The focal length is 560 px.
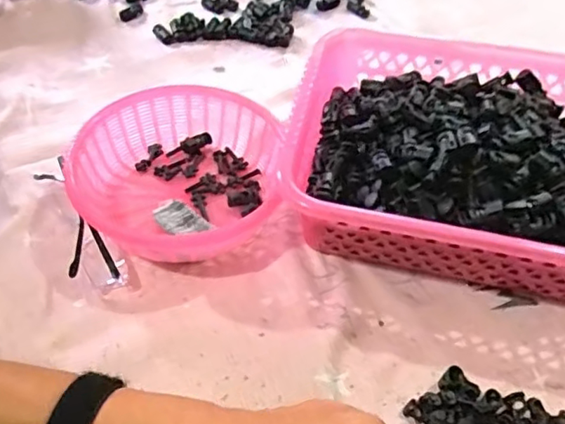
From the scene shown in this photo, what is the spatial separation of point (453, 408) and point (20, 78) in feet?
1.58

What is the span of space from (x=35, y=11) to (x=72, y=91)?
15.4 cm

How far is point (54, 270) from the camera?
1.309ft

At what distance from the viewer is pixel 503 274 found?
40.6 centimetres

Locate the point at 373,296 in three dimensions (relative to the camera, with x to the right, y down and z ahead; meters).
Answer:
(0.064, 0.063, 0.412)

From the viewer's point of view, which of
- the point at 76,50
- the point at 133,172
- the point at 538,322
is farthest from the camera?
the point at 76,50

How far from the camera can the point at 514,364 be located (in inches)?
15.33

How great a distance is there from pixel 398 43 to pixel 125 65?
10.18 inches

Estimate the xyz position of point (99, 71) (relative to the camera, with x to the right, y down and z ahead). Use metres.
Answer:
(-0.185, -0.137, 0.565)

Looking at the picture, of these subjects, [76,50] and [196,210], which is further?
[76,50]

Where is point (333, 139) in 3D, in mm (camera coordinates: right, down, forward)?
(35, -52, 441)

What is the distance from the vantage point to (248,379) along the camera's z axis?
364 mm

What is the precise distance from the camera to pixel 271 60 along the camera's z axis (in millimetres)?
606

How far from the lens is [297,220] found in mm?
455

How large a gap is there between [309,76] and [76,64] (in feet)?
0.84

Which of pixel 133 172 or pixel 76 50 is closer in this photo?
pixel 133 172

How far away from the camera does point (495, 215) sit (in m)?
0.38

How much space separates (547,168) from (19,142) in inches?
16.56

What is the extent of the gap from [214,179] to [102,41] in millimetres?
236

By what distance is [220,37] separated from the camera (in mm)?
615

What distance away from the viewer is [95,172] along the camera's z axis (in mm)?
452

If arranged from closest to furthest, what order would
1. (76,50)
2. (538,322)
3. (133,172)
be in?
(538,322) → (133,172) → (76,50)
